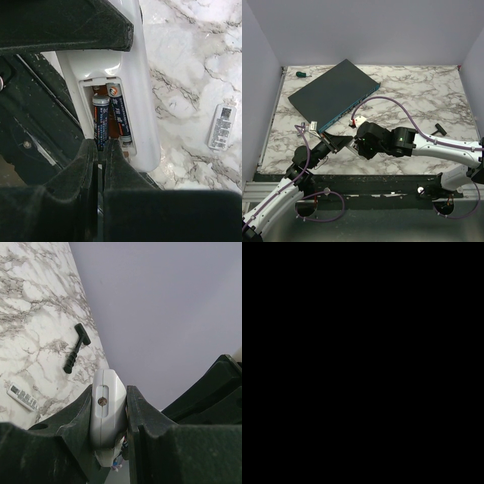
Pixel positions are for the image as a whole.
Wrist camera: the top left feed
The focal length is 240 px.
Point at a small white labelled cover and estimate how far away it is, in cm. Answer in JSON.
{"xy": [221, 125], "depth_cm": 29.9}
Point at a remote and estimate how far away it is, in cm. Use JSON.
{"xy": [139, 112], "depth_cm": 13.5}
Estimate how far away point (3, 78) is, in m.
0.337
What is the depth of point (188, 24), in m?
0.290
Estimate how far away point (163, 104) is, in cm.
31.1
